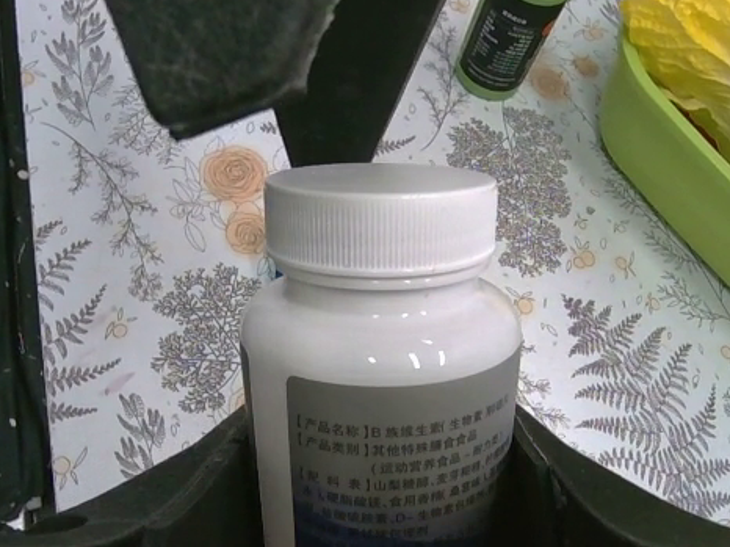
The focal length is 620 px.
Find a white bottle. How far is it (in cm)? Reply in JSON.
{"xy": [383, 351], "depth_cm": 9.1}
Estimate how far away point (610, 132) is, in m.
0.412
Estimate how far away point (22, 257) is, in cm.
33.1
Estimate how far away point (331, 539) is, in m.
0.101
